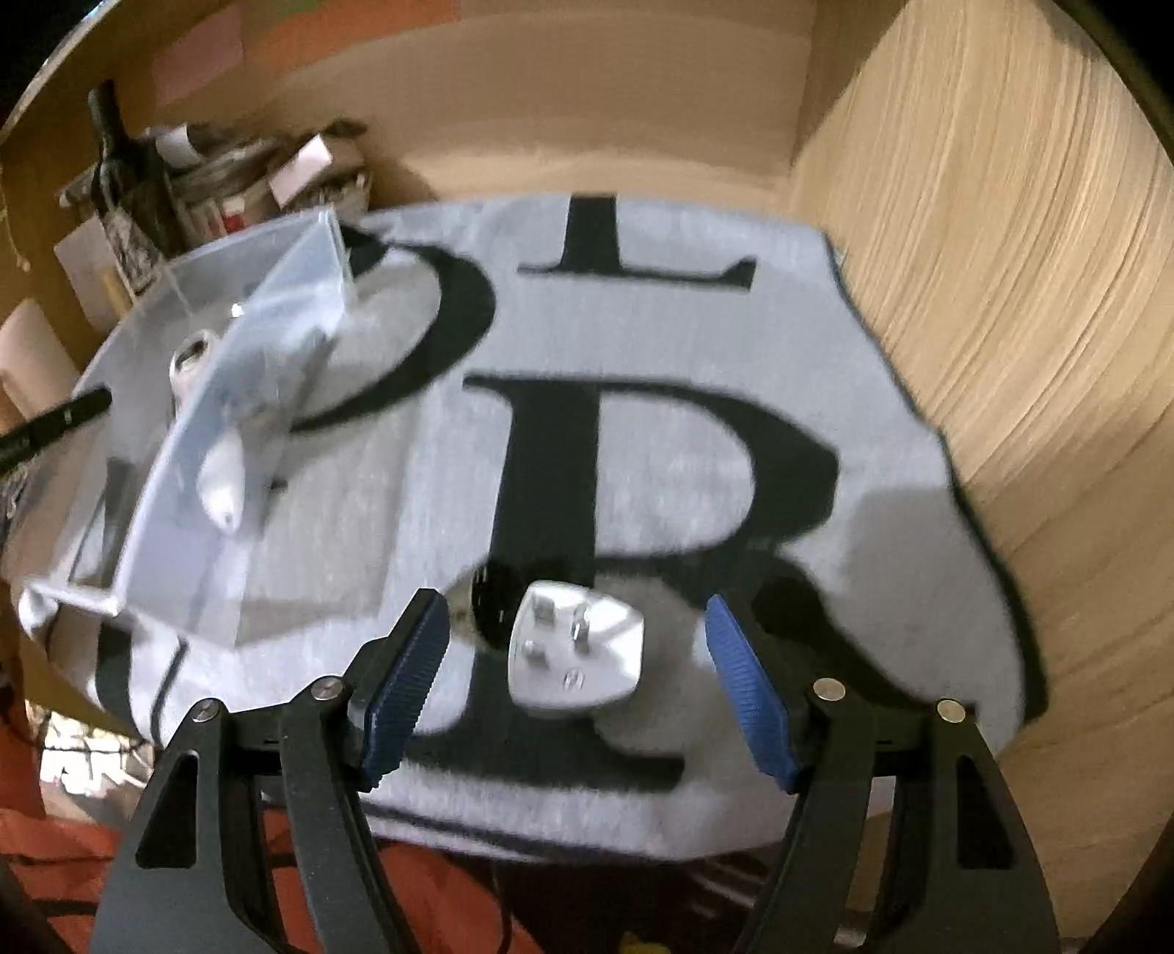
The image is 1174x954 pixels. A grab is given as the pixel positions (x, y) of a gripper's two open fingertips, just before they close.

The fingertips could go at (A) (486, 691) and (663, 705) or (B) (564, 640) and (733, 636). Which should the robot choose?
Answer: A

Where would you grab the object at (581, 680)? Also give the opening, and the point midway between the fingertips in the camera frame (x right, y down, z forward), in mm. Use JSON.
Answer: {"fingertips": [[489, 672], [666, 668]], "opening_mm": 59, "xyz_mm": [1, 61, 140]}

